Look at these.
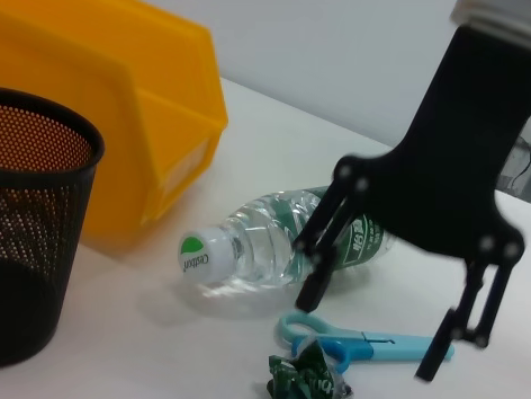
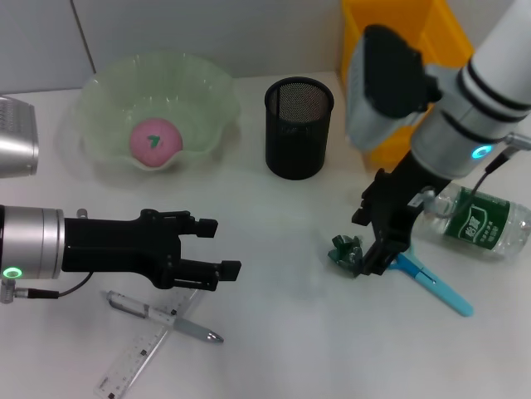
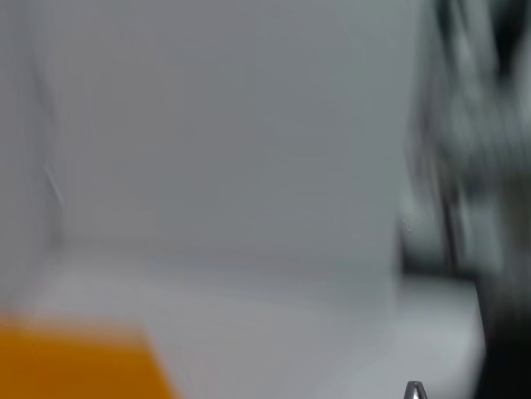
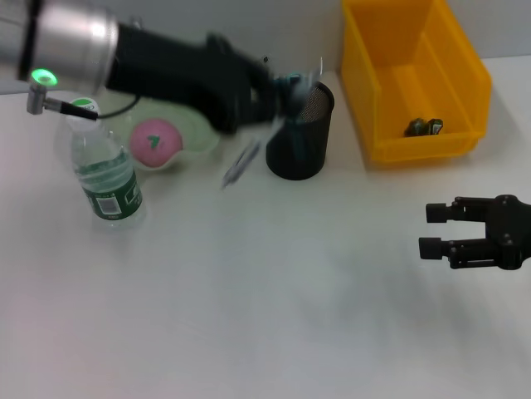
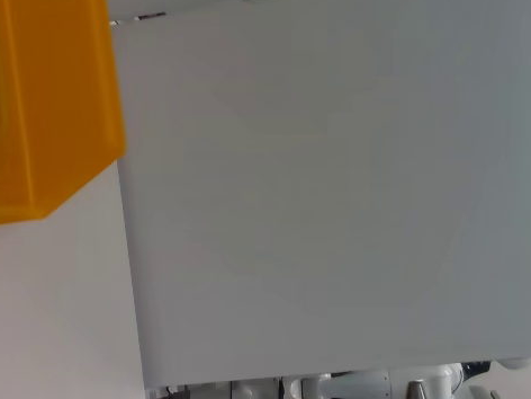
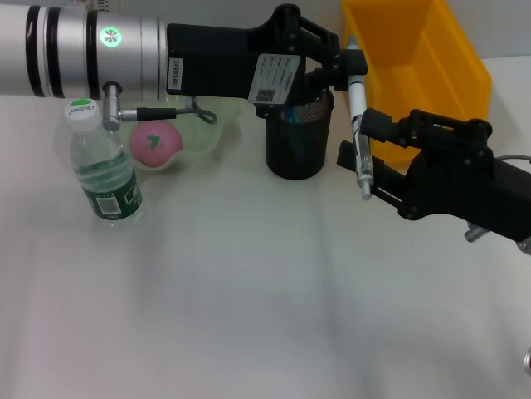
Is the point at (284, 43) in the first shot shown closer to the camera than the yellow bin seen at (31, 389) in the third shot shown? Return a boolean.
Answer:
false
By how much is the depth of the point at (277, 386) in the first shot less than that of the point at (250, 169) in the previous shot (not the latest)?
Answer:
38.6 centimetres
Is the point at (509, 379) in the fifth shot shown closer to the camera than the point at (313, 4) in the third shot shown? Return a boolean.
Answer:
false
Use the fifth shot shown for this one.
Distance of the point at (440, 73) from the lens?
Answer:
roughly 68.6 centimetres
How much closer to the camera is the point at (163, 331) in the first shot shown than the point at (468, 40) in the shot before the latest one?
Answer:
30.8 centimetres
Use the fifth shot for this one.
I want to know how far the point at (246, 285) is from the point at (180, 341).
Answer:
roughly 9.3 centimetres
